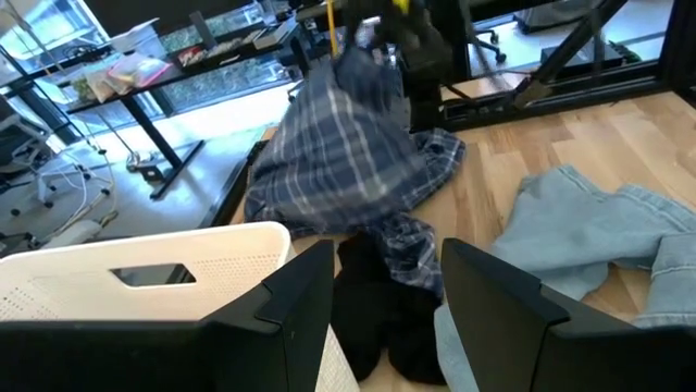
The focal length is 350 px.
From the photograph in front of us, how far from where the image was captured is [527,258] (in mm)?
356

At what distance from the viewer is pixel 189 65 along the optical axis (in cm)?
203.5

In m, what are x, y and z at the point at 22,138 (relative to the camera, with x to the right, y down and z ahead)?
(-3.164, -0.589, 3.358)

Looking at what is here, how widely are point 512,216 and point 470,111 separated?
11.70 inches

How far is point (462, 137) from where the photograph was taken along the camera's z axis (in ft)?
2.046

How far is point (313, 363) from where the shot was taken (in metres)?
0.082

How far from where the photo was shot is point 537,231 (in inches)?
14.90

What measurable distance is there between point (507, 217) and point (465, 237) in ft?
0.203

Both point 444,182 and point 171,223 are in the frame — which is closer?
point 444,182

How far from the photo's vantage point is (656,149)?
1.529ft

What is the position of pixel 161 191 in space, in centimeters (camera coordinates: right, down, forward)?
(-153.3, -7.2, 283.7)

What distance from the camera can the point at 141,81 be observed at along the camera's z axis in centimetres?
217.5

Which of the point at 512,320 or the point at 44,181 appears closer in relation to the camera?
the point at 512,320

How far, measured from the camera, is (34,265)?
30.6 cm

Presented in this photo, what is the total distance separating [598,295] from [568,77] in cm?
44.7

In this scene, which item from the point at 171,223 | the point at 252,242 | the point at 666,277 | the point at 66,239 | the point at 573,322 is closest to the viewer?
the point at 573,322

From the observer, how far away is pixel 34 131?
3.437 meters

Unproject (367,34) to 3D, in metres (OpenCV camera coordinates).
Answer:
(0.017, -0.179, 0.379)

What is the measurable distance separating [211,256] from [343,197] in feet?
0.641

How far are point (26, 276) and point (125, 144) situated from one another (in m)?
3.765

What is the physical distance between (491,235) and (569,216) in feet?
0.300

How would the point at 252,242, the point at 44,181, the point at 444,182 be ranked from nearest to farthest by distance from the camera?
the point at 252,242
the point at 444,182
the point at 44,181

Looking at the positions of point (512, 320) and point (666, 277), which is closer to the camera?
point (512, 320)
